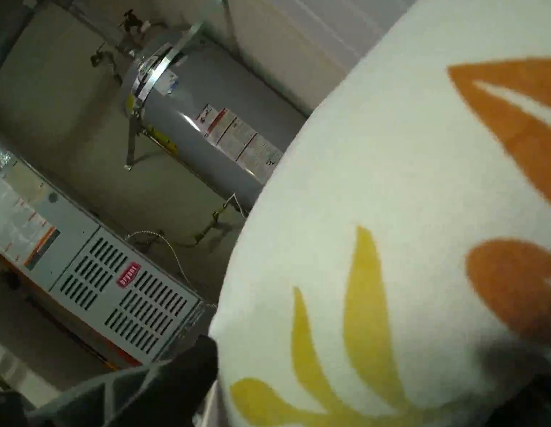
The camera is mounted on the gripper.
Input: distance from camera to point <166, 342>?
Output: Point <166, 342> sits 55.5in from the camera.
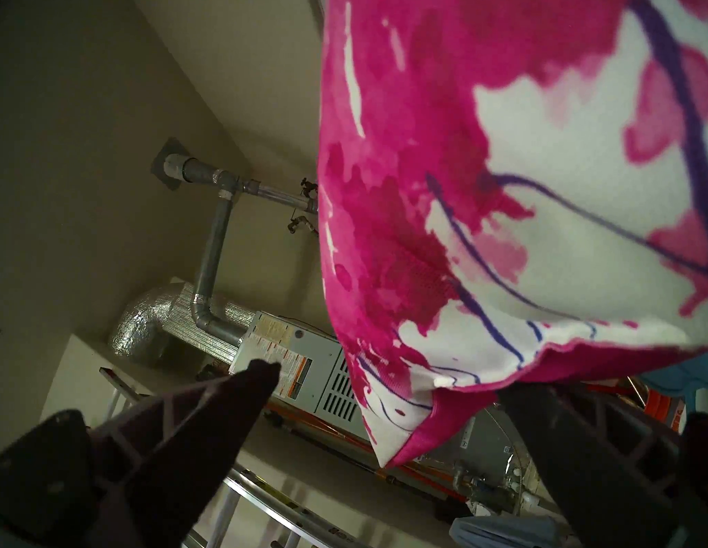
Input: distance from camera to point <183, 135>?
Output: Point <183, 135> sits 87.6in from the camera.
